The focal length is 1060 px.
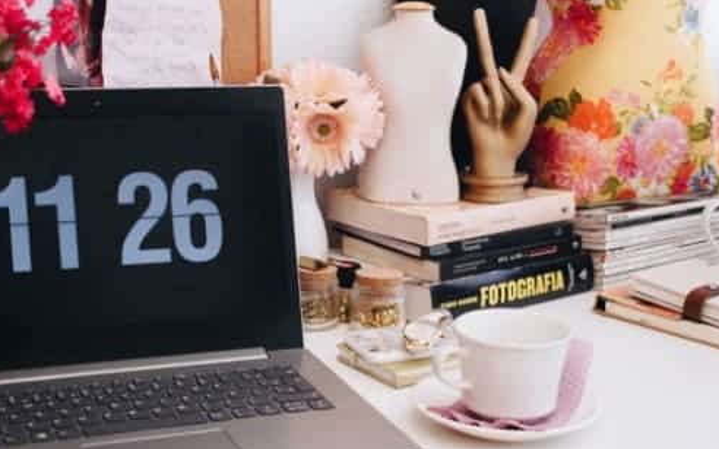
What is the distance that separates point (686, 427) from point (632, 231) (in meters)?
0.42

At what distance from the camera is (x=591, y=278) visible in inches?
48.8

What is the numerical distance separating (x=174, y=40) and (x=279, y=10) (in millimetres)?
152

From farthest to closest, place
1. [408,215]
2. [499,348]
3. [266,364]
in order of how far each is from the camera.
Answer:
[408,215], [266,364], [499,348]

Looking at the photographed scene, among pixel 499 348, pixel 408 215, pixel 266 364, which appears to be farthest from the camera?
pixel 408 215

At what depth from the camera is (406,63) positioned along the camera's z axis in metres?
1.17

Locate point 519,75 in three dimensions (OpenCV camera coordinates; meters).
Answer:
(0.19, -0.17, 1.24)

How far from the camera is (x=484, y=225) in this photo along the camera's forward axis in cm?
115

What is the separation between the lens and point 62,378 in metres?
0.89

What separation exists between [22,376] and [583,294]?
2.11 feet

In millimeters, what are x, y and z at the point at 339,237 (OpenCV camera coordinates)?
(-23, 16, 1265)

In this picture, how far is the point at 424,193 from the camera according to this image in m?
1.20

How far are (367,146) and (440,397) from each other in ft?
1.23

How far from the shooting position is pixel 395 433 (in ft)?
2.57

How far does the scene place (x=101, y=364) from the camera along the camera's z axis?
36.2 inches

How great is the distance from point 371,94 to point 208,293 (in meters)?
0.31

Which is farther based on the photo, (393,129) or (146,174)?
(393,129)

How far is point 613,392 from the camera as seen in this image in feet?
3.03

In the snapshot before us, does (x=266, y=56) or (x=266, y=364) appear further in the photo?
(x=266, y=56)

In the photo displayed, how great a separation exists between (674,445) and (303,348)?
0.35 meters

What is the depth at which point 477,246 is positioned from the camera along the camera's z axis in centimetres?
113

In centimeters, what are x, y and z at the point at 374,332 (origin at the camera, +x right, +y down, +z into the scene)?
(1, 10, 101)
